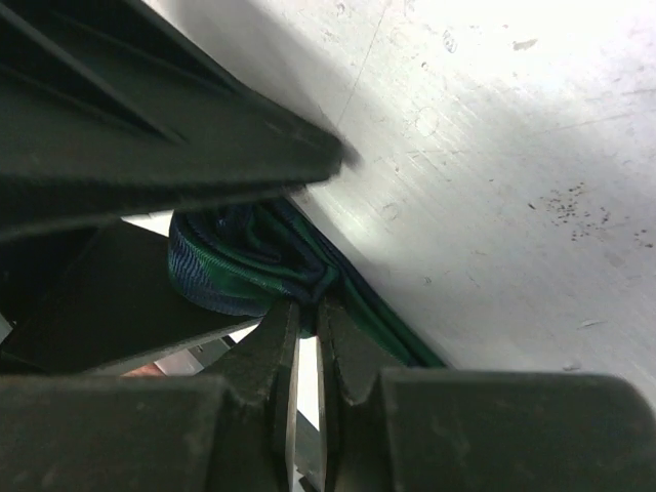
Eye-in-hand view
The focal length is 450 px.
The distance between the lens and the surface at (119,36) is four inches.
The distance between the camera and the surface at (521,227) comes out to three inches.
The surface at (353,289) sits five inches from the camera.
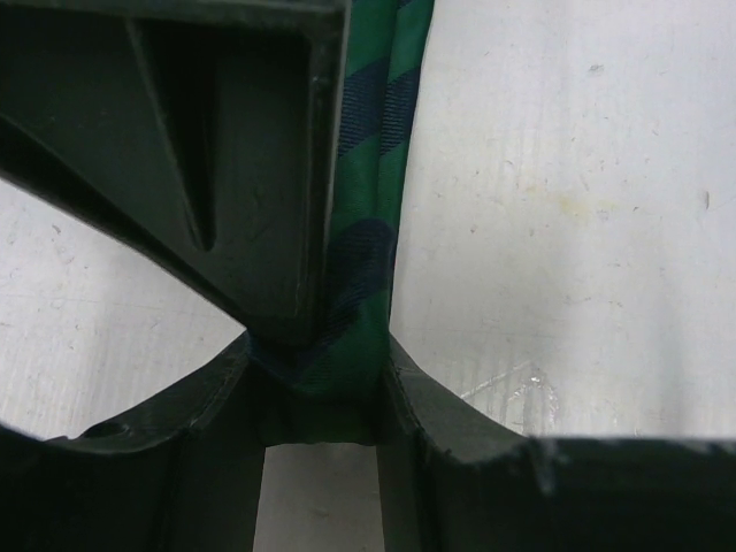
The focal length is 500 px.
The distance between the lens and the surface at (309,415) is five inches.
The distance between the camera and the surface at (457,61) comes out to seven inches.
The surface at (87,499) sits two inches from the camera.
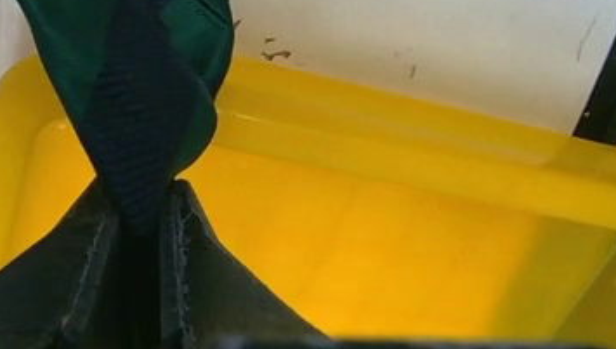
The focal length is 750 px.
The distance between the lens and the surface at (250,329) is three inches.
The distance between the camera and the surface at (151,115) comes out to five inches.
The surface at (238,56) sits nine inches from the camera.
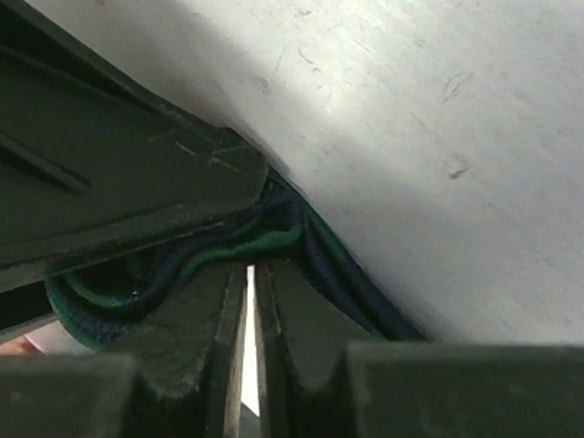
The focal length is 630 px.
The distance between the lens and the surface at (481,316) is five inches.
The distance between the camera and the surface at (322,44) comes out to four inches.
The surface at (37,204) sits four inches from the camera.
